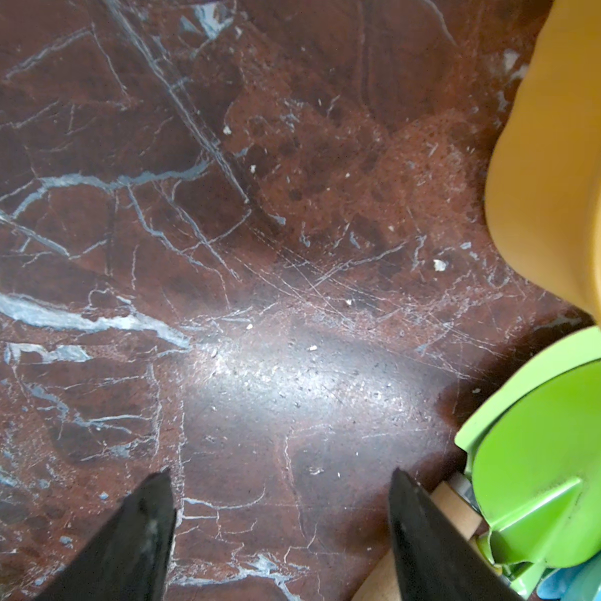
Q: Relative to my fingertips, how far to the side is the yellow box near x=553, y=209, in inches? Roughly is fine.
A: 3 inches to the right
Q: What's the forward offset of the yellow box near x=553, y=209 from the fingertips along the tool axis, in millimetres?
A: 30 millimetres
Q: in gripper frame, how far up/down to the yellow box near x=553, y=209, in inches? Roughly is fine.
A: 3 inches up
